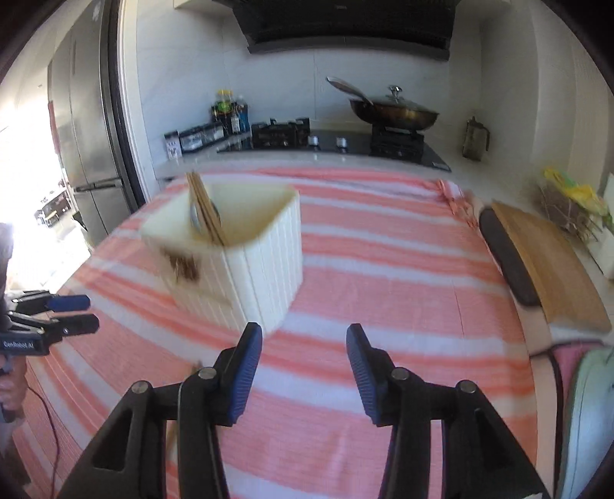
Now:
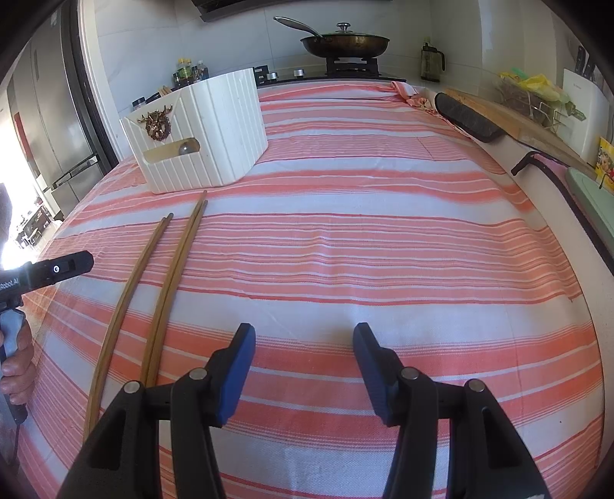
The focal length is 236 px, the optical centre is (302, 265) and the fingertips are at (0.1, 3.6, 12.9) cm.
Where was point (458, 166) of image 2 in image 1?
[483, 346]
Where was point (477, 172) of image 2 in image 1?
[499, 354]
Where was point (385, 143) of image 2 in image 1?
[422, 303]
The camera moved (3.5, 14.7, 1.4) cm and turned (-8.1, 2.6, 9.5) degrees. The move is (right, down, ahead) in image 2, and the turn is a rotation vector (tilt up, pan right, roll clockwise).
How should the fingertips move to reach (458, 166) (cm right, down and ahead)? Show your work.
Same point in image 1: (483, 346)
Lens distortion: too large to triangulate
Estimated depth ≈ 21.6 cm
Right of the camera ≈ 18.3 cm
Down from the camera ≈ -11.6 cm
From the fingertips = (right, down, depth) − fingertips = (18.3, -11.6, 21.6) − (0.1, 3.6, 12.9) = (18.2, -15.2, 8.7) cm
Is that point where the fingertips would close? no
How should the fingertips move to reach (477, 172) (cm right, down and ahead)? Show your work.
Same point in image 1: (499, 354)
Lens distortion: too large to triangulate
Estimated depth ≈ 20.2 cm
Right of the camera ≈ 20.3 cm
Down from the camera ≈ -10.8 cm
From the fingertips = (right, down, depth) − fingertips = (20.3, -10.8, 20.2) − (0.1, 3.6, 12.9) = (20.2, -14.4, 7.3) cm
Is that point where the fingertips would close? no
